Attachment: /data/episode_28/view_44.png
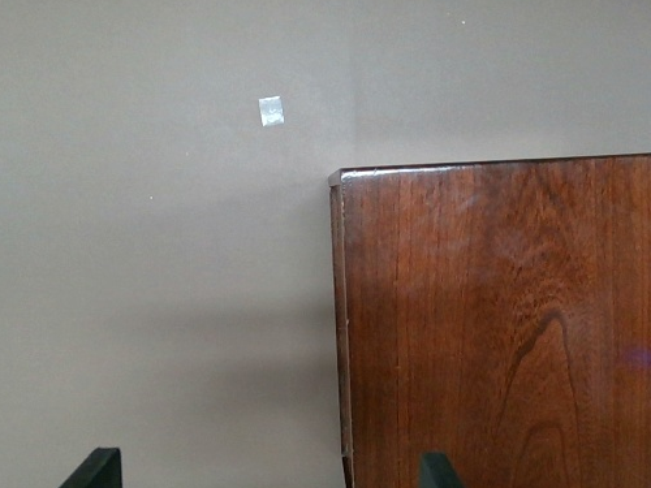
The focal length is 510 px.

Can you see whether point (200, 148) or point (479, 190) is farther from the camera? point (200, 148)
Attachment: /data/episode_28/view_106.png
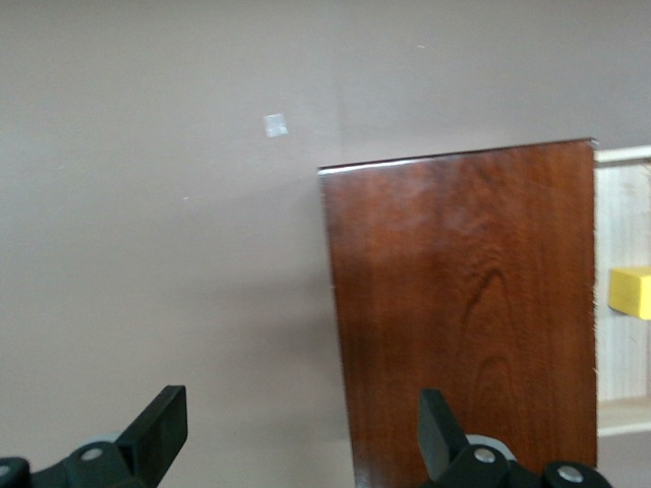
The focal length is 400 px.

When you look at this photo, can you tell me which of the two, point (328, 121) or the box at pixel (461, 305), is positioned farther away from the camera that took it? point (328, 121)
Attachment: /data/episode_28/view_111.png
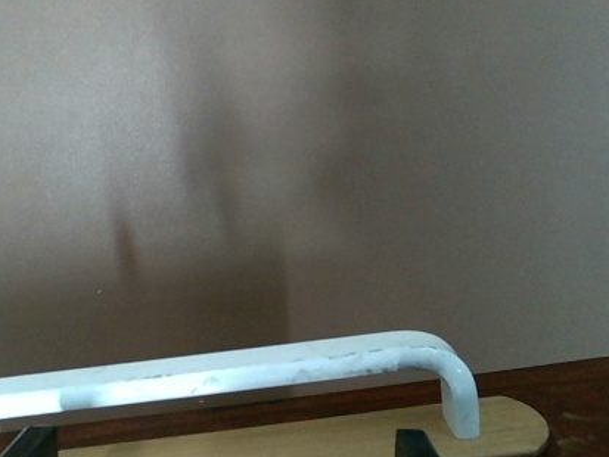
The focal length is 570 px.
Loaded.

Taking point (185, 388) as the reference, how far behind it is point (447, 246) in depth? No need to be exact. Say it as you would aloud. one hundred fifty-two millimetres
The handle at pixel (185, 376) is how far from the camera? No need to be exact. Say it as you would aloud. one hundred fifty-seven millimetres
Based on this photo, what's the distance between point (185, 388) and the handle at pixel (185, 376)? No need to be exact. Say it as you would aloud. three millimetres
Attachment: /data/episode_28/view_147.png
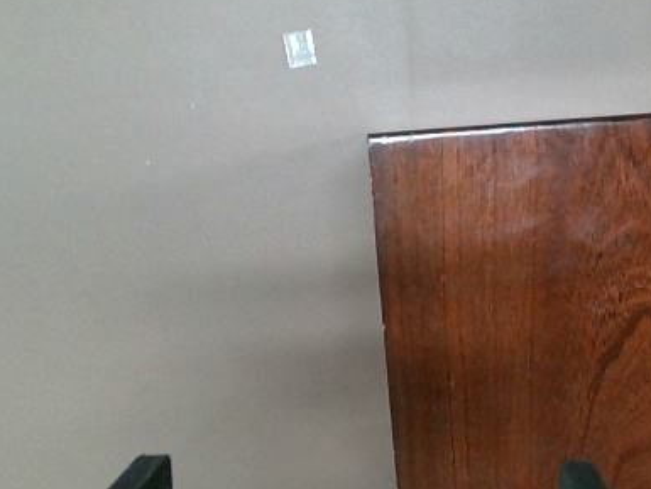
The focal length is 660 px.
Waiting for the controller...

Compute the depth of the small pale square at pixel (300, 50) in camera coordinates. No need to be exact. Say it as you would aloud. five hundred sixty-nine millimetres
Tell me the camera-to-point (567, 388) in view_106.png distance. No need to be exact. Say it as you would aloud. three hundred ninety-seven millimetres
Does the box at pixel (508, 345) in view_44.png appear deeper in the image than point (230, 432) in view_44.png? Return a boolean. false
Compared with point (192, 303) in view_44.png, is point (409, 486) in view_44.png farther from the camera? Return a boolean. false
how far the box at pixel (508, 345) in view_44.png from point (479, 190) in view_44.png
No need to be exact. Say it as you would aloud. one hundred nineteen millimetres
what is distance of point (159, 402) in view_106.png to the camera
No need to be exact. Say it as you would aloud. one hundred thirty-five millimetres
